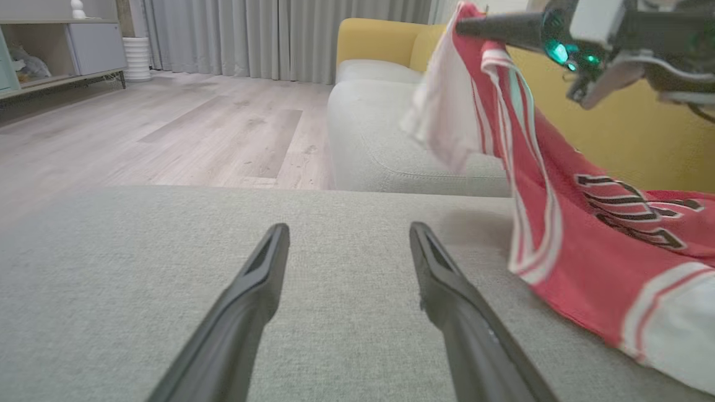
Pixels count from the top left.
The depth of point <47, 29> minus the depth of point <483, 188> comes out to 109.8cm.
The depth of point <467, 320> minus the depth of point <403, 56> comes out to -246.5cm.
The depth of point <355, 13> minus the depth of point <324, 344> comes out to 291.3cm.
